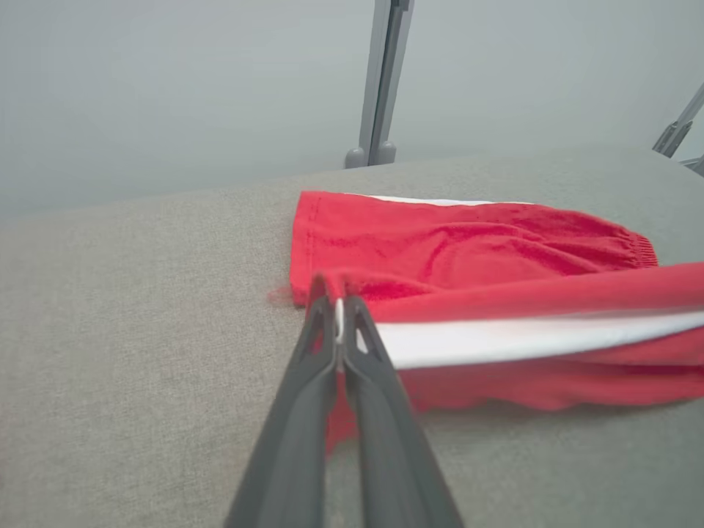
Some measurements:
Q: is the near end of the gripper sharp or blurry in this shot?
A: Blurry, out of focus.
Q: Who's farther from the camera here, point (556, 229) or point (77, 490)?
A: Of point (556, 229) and point (77, 490), the more remote from the camera is point (556, 229).
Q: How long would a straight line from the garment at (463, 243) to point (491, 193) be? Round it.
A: The distance separating the garment at (463, 243) and point (491, 193) is roughly 5 inches.
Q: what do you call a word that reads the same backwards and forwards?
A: It's called a palindrome, like "level".
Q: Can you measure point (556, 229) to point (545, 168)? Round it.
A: Measured in 3D, the distance from point (556, 229) to point (545, 168) is 7 inches.
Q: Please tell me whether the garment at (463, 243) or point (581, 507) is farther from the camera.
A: Measured from the camera, the farther of the garment at (463, 243) and point (581, 507) is the garment at (463, 243).
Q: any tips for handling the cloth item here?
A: Pinch it gently and lift slowly so the soft fabric doesn't slip or bunch up.
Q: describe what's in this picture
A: A gripper's two grey jaws are at a red and white piece of clothing on a grey surface, with other grey metal parts in the background.
